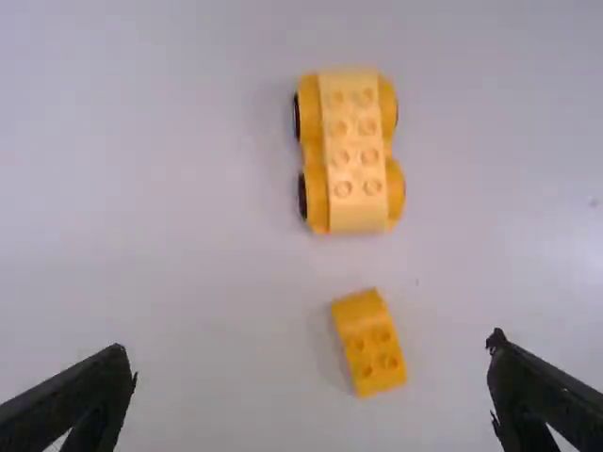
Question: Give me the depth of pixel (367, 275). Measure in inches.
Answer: 9.3

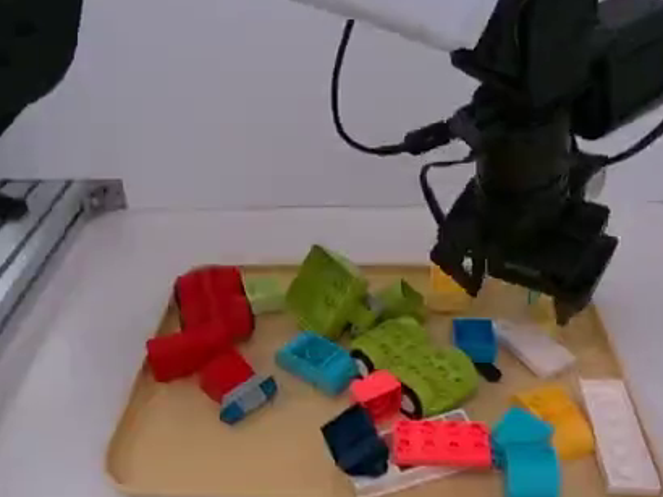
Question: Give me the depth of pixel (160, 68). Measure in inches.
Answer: 26.0

